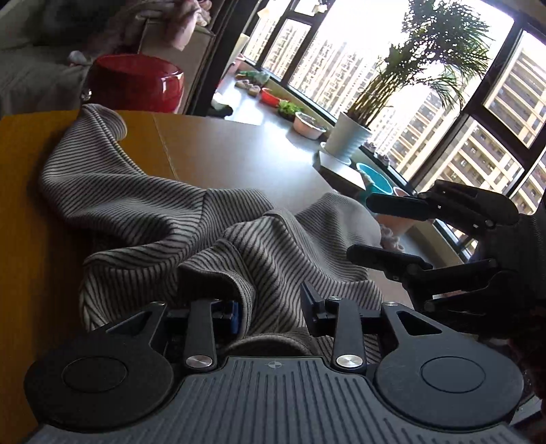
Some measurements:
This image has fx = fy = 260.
measured depth of the point at (260, 93) (cm): 274
camera distance difference the point at (95, 152) vs the grey-and-white striped garment seen at (164, 219) (cm): 5
estimated depth of the point at (111, 46) (cm): 55
camera range to the point at (369, 24) (cm): 187
the point at (197, 269) range from camera (cm): 14
the point at (375, 136) camera range (cm): 210
